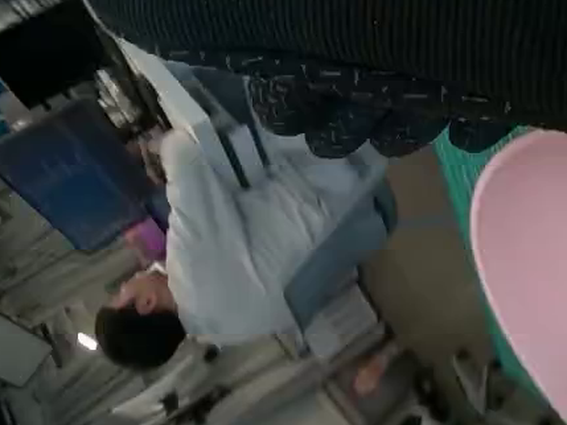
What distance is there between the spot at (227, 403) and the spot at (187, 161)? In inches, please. 134.7 inches
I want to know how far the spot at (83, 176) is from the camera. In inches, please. 68.7 inches
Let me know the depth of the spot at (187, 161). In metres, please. 1.293 metres
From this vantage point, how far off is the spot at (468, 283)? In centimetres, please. 244.4 centimetres
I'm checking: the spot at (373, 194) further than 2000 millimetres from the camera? no
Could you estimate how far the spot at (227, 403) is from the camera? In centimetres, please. 429.0 centimetres
